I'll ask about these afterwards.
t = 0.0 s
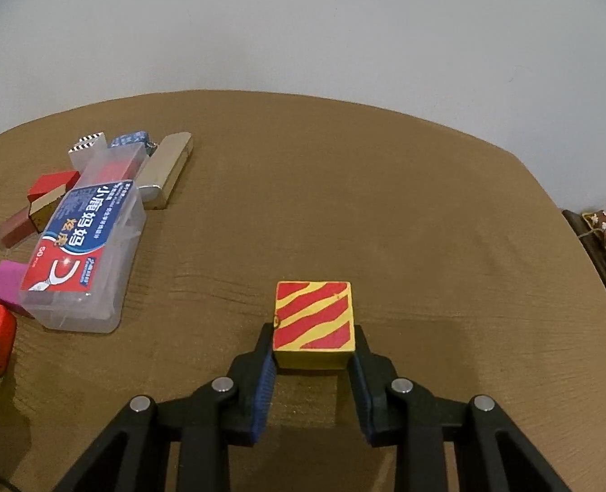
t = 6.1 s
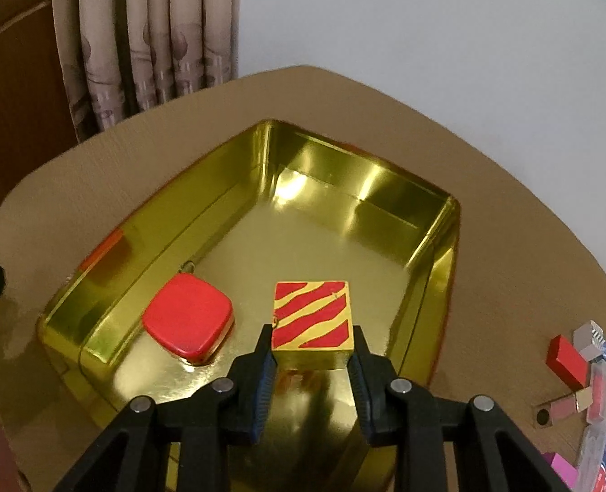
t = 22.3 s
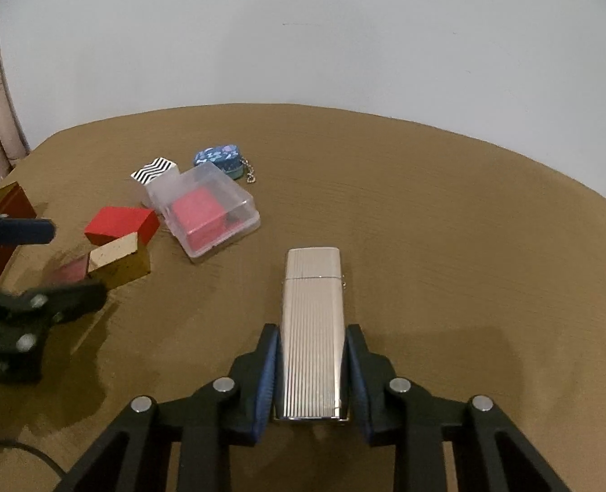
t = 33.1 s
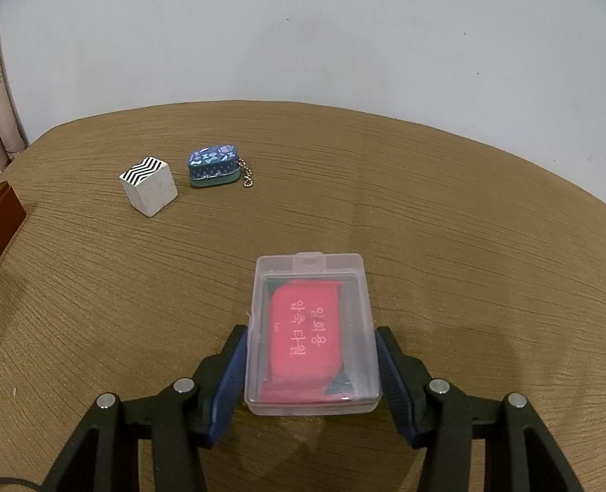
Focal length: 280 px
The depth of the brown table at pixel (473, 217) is 177 millimetres.
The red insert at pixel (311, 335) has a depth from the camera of 104 millimetres.
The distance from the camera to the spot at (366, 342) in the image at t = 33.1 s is 100 millimetres.
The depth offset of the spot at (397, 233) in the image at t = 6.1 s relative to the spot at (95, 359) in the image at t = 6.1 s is 100 millimetres.
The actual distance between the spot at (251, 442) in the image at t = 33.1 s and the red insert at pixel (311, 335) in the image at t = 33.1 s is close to 52 millimetres.
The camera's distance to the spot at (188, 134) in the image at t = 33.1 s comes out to 267 millimetres.
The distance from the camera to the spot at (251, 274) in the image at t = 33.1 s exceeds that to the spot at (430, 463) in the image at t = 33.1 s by 102 millimetres.
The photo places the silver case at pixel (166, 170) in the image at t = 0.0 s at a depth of 182 millimetres.
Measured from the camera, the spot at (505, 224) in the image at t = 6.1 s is 281 millimetres away.
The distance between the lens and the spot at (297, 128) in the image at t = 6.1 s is 228 millimetres.
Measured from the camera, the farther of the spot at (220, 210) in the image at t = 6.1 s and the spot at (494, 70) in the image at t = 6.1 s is the spot at (494, 70) in the image at t = 6.1 s.
